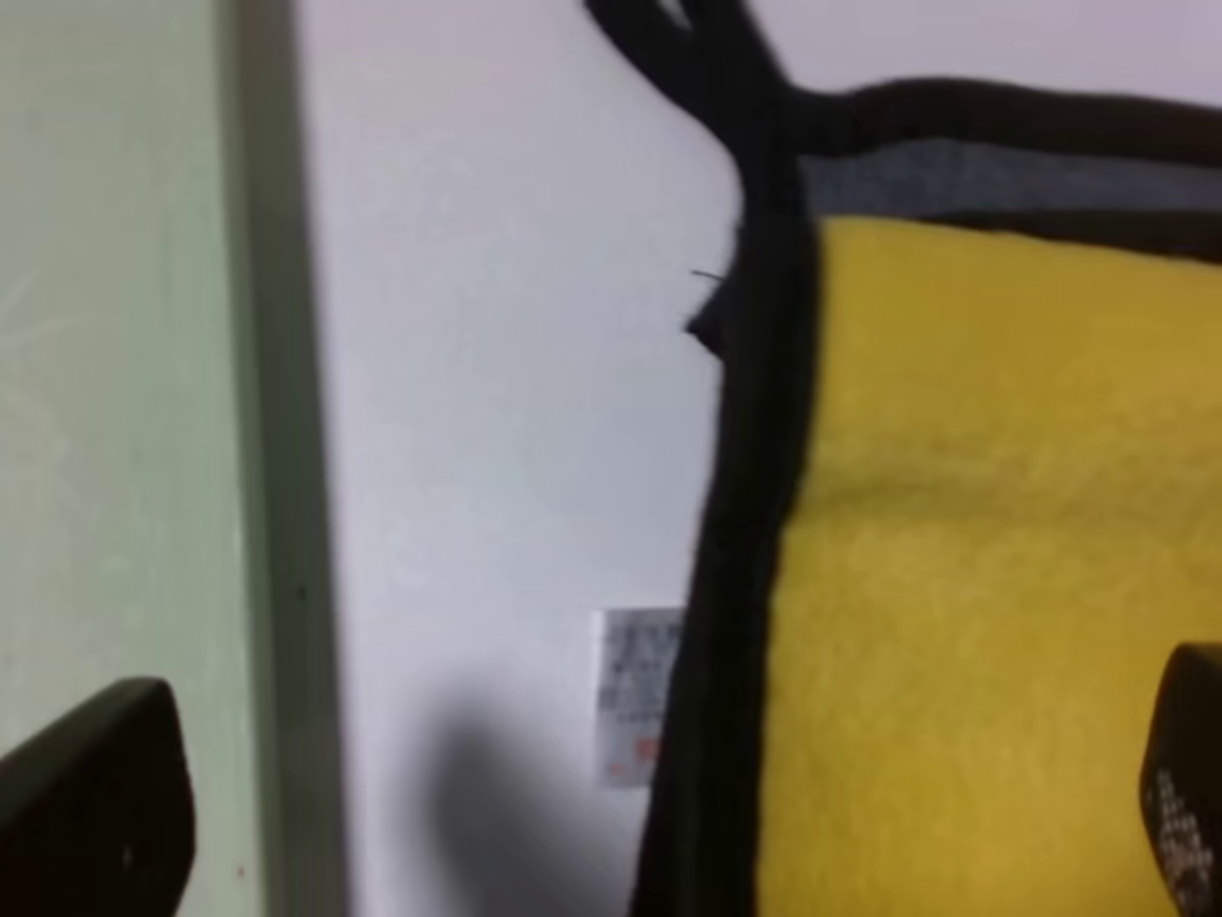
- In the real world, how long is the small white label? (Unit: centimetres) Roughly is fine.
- 3 centimetres
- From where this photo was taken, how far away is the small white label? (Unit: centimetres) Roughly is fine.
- 17 centimetres
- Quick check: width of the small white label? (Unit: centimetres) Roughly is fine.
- 1 centimetre
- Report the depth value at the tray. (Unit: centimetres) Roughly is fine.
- 19 centimetres
